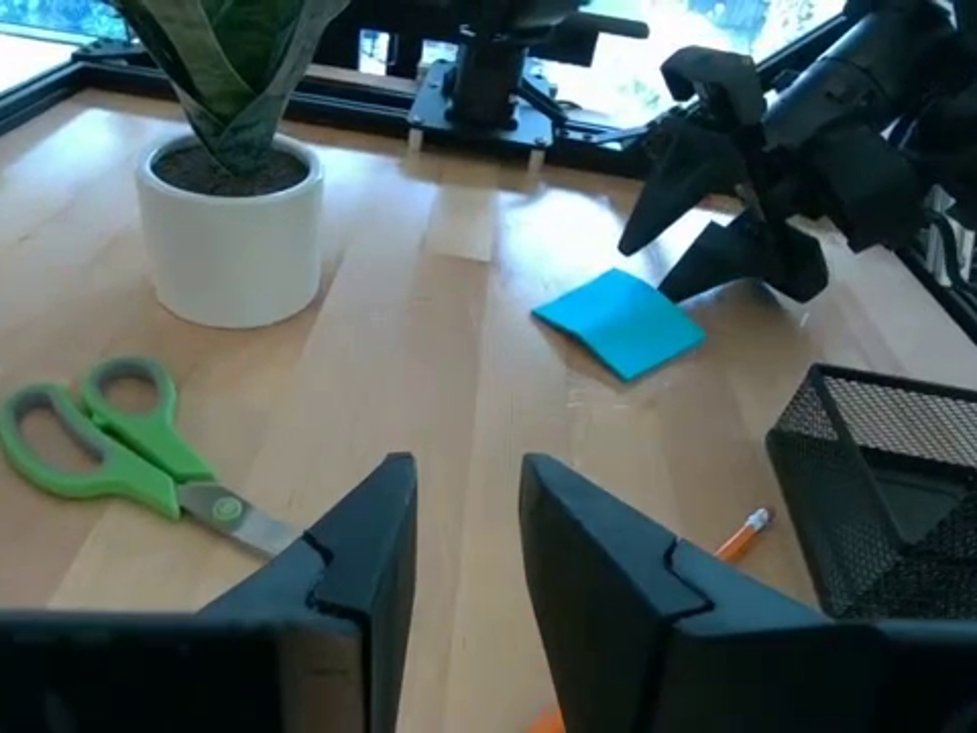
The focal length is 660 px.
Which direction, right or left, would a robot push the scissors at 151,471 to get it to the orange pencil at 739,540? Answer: right
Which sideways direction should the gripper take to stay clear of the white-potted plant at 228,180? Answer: right
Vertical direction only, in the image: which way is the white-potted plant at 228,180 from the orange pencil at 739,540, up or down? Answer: up
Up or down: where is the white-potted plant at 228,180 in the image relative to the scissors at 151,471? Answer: up
